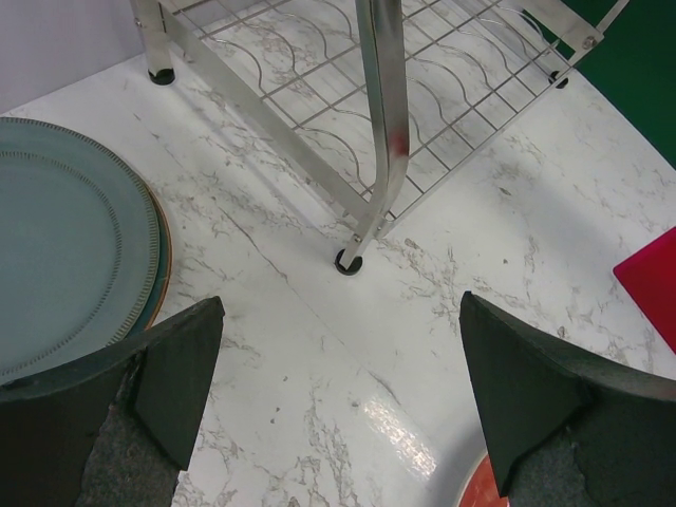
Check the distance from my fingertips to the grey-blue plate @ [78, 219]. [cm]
25.7

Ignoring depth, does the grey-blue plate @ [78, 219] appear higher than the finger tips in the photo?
yes

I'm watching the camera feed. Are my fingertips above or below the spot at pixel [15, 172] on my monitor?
below

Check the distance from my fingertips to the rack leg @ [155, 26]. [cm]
33.9

